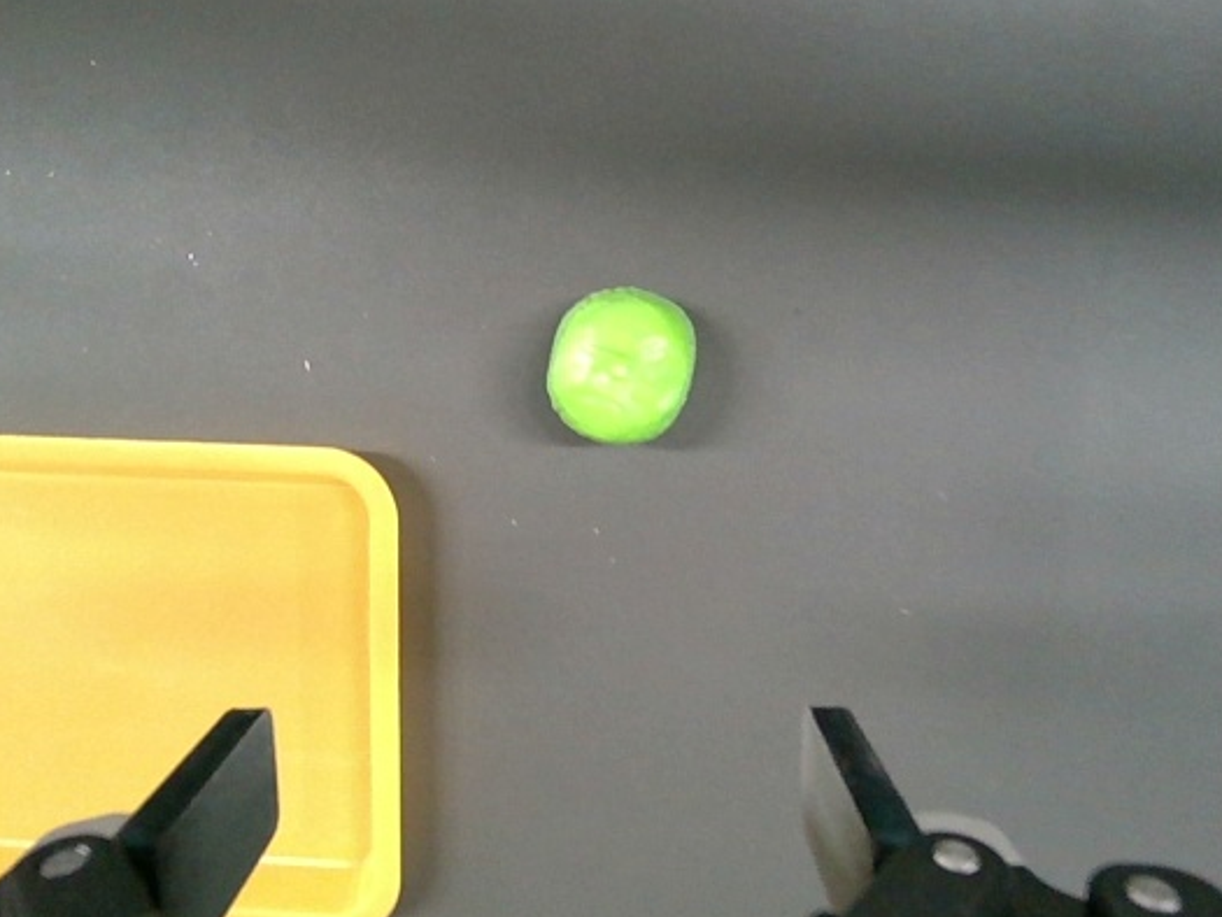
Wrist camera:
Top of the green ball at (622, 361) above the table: 72 millimeters
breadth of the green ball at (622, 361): 62 millimeters
